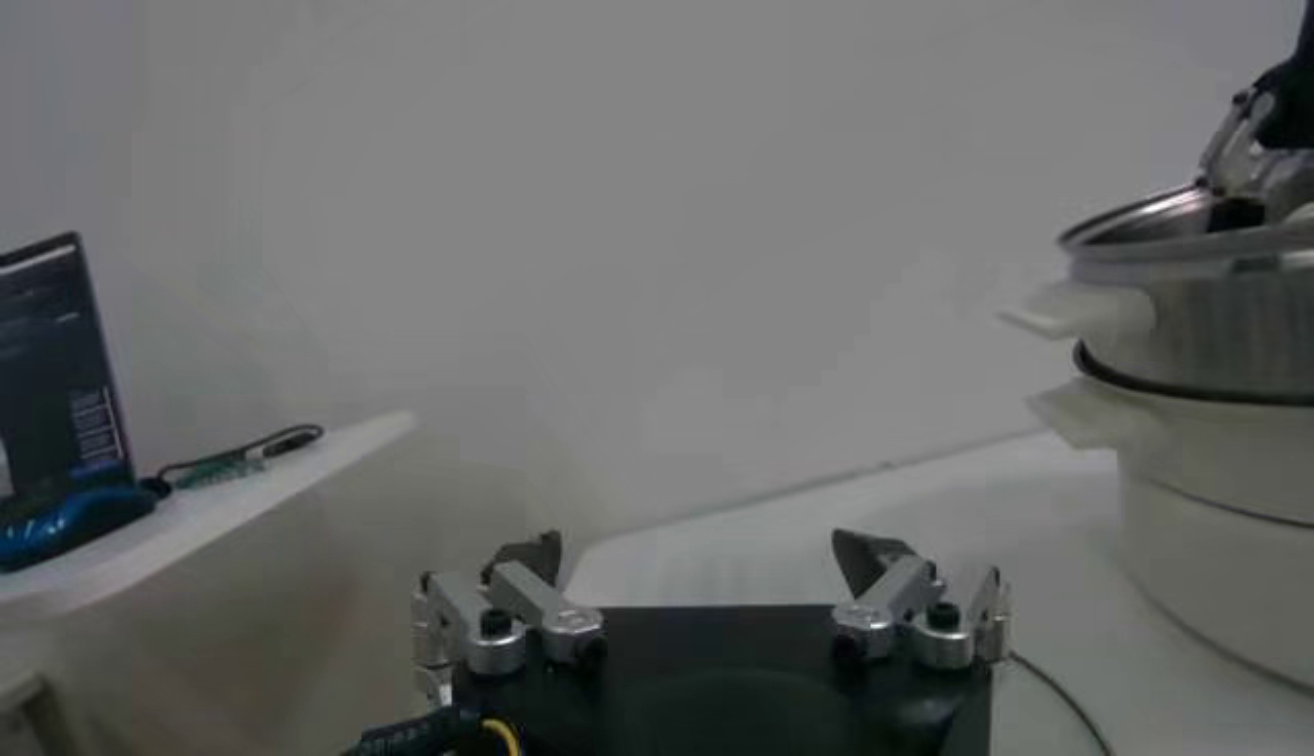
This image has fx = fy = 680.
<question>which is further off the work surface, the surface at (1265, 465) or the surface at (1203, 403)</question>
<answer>surface at (1203, 403)</answer>
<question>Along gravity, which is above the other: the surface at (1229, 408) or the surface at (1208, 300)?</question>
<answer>surface at (1208, 300)</answer>
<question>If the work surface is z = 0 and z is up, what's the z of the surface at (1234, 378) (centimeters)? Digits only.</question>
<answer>15.8</answer>
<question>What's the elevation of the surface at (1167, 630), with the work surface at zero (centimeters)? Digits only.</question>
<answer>0.0</answer>
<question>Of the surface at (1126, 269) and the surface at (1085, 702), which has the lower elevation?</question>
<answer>surface at (1085, 702)</answer>
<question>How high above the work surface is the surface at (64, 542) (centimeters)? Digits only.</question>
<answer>20.7</answer>
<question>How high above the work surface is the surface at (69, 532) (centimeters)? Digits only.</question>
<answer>21.2</answer>
